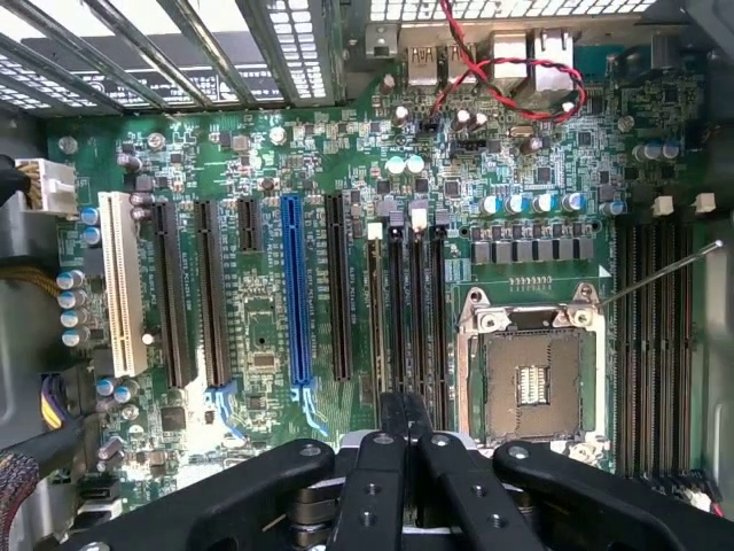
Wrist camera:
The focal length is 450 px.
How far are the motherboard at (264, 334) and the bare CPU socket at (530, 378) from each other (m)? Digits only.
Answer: 0.137
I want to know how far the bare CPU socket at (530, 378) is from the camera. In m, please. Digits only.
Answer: 0.229
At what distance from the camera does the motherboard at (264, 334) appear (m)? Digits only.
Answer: 0.227
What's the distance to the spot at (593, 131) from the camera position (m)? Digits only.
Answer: 0.222
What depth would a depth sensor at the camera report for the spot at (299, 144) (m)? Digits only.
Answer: 0.220
